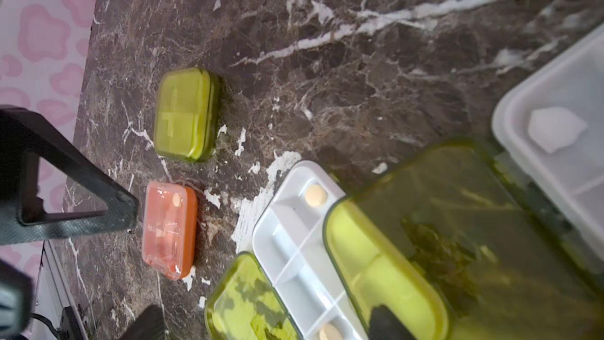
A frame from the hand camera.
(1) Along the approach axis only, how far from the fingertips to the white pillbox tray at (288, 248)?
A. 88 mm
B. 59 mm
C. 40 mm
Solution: B
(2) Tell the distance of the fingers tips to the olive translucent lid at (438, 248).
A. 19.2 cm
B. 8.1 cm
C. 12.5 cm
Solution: B
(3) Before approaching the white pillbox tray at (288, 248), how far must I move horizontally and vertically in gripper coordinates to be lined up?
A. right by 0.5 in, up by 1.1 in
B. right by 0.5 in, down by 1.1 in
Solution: B
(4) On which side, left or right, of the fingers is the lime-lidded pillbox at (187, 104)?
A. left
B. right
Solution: A
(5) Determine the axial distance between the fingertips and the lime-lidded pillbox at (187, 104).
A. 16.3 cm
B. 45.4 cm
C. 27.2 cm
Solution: A
